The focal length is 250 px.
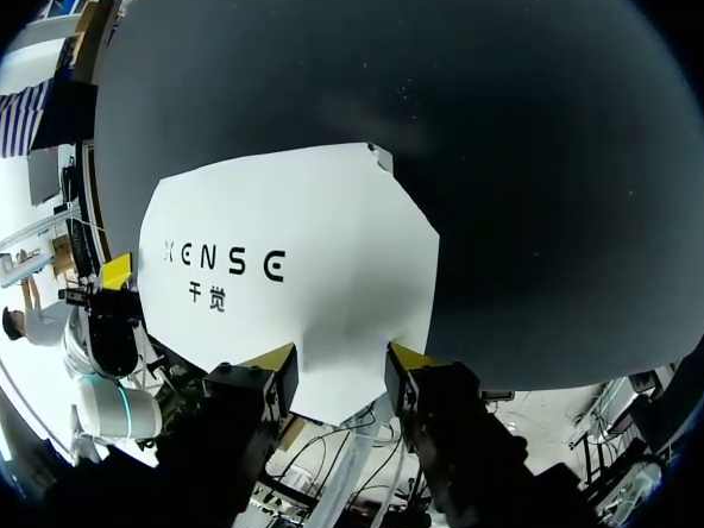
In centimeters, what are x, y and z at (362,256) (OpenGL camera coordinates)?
(0.4, 0.3, -10.8)

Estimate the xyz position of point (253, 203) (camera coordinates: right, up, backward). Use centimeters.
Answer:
(-5.2, 3.2, -12.4)

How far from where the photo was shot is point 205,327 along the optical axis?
142mm

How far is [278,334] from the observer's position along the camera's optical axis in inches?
4.79

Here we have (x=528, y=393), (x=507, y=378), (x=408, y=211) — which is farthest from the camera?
(x=528, y=393)

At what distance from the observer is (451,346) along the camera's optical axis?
16.8 cm

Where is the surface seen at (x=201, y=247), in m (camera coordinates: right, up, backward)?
(-0.095, 0.010, -0.138)

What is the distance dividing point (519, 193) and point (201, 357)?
0.23m

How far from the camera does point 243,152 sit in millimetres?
173

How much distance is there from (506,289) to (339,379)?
115 millimetres

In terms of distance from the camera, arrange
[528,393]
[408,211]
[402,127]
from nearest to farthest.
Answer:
[408,211] < [402,127] < [528,393]

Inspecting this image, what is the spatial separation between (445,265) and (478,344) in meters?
0.07

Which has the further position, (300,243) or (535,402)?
(535,402)

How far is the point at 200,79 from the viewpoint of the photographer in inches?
6.29

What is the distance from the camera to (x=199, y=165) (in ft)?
0.64

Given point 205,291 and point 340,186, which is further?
point 205,291

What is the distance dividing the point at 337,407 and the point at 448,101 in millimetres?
179

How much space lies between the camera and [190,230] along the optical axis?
0.14m

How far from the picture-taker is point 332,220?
4.30 inches

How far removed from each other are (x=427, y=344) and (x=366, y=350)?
81mm

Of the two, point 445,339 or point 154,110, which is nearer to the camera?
point 445,339

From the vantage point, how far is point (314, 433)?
1.44m

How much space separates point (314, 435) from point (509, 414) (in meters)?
1.27
